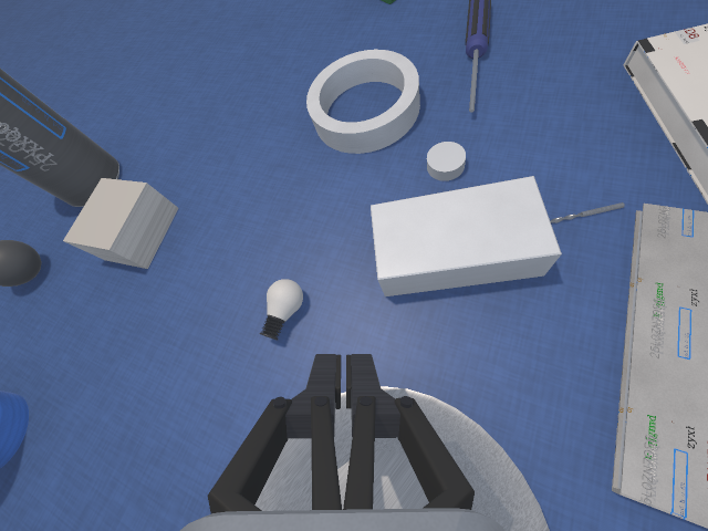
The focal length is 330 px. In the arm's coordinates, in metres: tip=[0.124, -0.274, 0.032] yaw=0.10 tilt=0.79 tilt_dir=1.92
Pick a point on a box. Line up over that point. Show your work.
Box: pixel (464, 238)
Going straight down, the gripper lands at: (369, 377)
Gap right in the image ≈ 0.067 m
Gap up in the image ≈ 0.077 m
Image right, in the arm's axes = (cos(yaw), sin(yaw)) = (cos(0.10), sin(0.10)) = (0.995, 0.100)
Image up, in the arm's axes = (-sin(yaw), cos(yaw)) = (-0.100, 0.995)
Move = gap right × image right + gap up × image up = 0.067 × (0.995, 0.100) + 0.077 × (-0.100, 0.995) = (0.059, 0.083) m
Target = tip + move = (0.124, -0.274) + (0.059, 0.083) = (0.183, -0.191) m
Distance to move = √(0.059² + 0.083²) = 0.102 m
Lined up before the move (within 0.02 m)? 0.102 ≥ 0.02, so no
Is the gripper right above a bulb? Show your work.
Bulb: pixel (281, 305)
Going straight down, the gripper lands at: (369, 377)
Gap right in the image ≈ -0.057 m
Gap up in the image ≈ 0.047 m
Image right, in the arm's axes = (cos(yaw), sin(yaw)) = (cos(0.10), sin(0.10)) = (0.995, 0.100)
Image up, in the arm's axes = (-sin(yaw), cos(yaw)) = (-0.100, 0.995)
Move = gap right × image right + gap up × image up = -0.057 × (0.995, 0.100) + 0.047 × (-0.100, 0.995) = (-0.061, 0.041) m
Target = tip + move = (0.124, -0.274) + (-0.061, 0.041) = (0.063, -0.233) m
Distance to move = √((-0.061)² + 0.041²) = 0.073 m
Lined up (within 0.02 m)? 0.073 ≥ 0.02, so no
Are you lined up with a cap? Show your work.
Cap: pixel (446, 160)
Going straight down, the gripper lands at: (369, 377)
Gap right in the image ≈ 0.066 m
Gap up in the image ≈ 0.157 m
Image right, in the arm's axes = (cos(yaw), sin(yaw)) = (cos(0.10), sin(0.10)) = (0.995, 0.100)
Image up, in the arm's axes = (-sin(yaw), cos(yaw)) = (-0.100, 0.995)
Move = gap right × image right + gap up × image up = 0.066 × (0.995, 0.100) + 0.157 × (-0.100, 0.995) = (0.050, 0.163) m
Target = tip + move = (0.124, -0.274) + (0.050, 0.163) = (0.174, -0.111) m
Distance to move = √(0.050² + 0.163²) = 0.170 m
Lined up (within 0.02 m)? 0.170 ≥ 0.02, so no
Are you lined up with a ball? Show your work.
Ball: pixel (18, 262)
Going straight down, the gripper lands at: (369, 377)
Gap right in the image ≈ -0.309 m
Gap up in the image ≈ 0.102 m
Image right, in the arm's axes = (cos(yaw), sin(yaw)) = (cos(0.10), sin(0.10)) = (0.995, 0.100)
Image up, in the arm's axes = (-sin(yaw), cos(yaw)) = (-0.100, 0.995)
Move = gap right × image right + gap up × image up = -0.309 × (0.995, 0.100) + 0.102 × (-0.100, 0.995) = (-0.318, 0.071) m
Target = tip + move = (0.124, -0.274) + (-0.318, 0.071) = (-0.194, -0.203) m
Distance to move = √((-0.318)² + 0.071²) = 0.326 m
Lined up (within 0.02 m)? 0.326 ≥ 0.02, so no
